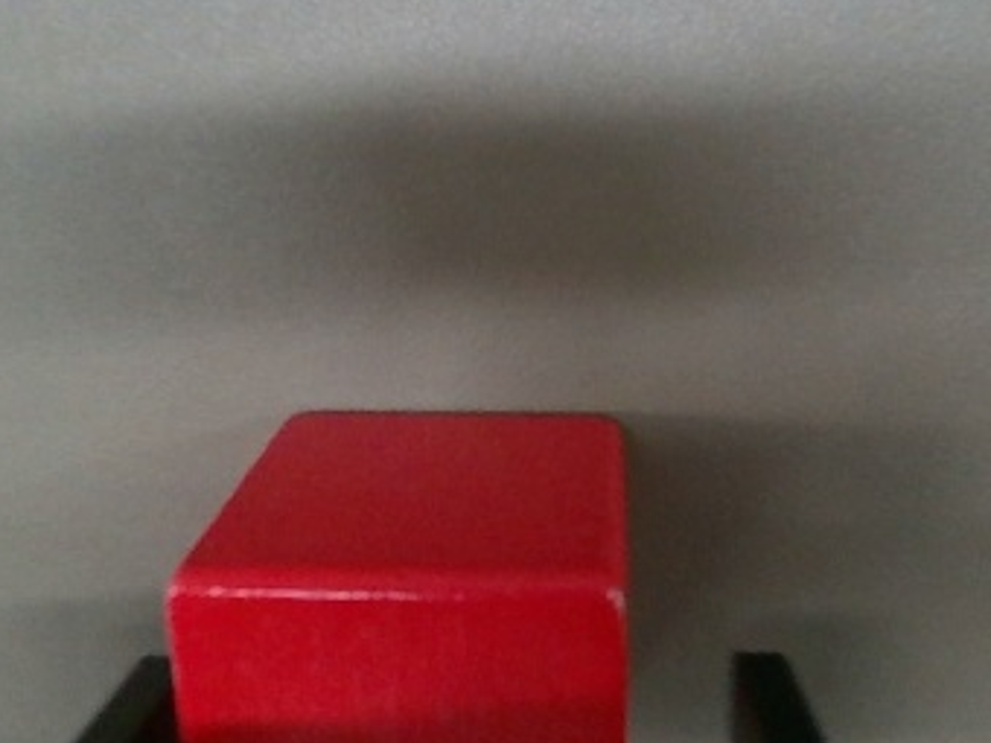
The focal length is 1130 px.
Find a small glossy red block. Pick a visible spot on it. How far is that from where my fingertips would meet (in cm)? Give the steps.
Where the fingertips would meet: pixel (462, 699), depth ≈ 16.4 cm
Small glossy red block: pixel (397, 636), depth ≈ 11.9 cm
Forward = object depth − fingertip depth = 11.9 − 16.4 = -4.5 cm
Right of the fingertips ≈ -0.4 cm
Down from the fingertips ≈ -2.4 cm
Straight-line distance = √(forward² + right² + down²) = √((-4.5)² + (-0.4)² + (-2.4)²) = 5.1 cm
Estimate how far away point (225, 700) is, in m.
0.121
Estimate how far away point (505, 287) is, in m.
0.157
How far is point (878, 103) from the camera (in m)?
0.149
